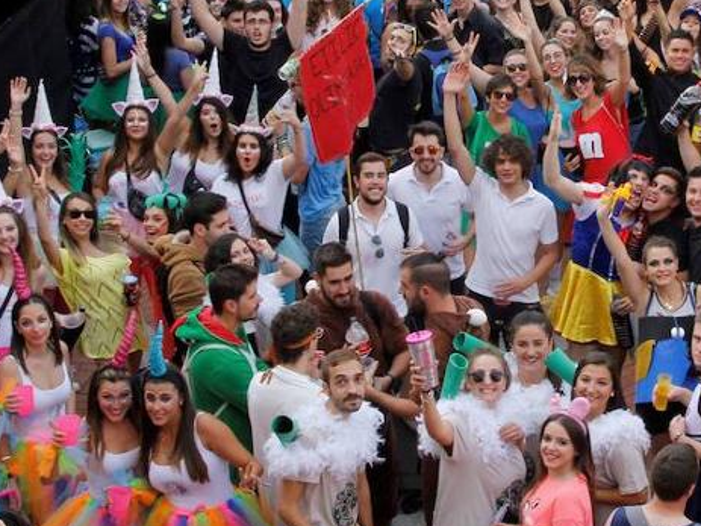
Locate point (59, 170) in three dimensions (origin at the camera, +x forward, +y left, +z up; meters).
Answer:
(10.22, 1.53, 0.49)

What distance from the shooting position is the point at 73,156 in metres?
10.8

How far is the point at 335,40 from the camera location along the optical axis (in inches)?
368

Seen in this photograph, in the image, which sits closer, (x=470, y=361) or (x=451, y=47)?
(x=470, y=361)

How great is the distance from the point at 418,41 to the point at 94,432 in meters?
4.81

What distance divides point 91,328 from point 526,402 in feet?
9.85

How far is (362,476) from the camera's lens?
730cm

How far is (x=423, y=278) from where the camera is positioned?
27.5 feet

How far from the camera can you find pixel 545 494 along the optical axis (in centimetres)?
678

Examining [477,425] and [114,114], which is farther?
[114,114]

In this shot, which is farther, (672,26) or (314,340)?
(672,26)

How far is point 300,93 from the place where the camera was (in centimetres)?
1038

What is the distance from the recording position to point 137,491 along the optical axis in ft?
25.5

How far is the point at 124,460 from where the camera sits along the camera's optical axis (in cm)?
784

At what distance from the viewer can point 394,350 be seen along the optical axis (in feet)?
27.4

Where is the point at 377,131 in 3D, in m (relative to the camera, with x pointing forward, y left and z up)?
(11.21, -0.16, 0.78)

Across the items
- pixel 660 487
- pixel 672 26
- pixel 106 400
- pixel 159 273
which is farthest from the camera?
pixel 672 26

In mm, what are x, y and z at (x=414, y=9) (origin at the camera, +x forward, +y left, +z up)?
(11874, -398, 1588)

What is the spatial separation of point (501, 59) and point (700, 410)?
470cm

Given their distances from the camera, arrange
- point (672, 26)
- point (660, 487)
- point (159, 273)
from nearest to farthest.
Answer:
point (660, 487) < point (159, 273) < point (672, 26)

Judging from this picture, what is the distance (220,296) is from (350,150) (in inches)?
93.7

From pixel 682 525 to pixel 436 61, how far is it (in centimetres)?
572

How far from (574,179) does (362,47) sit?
1356 mm
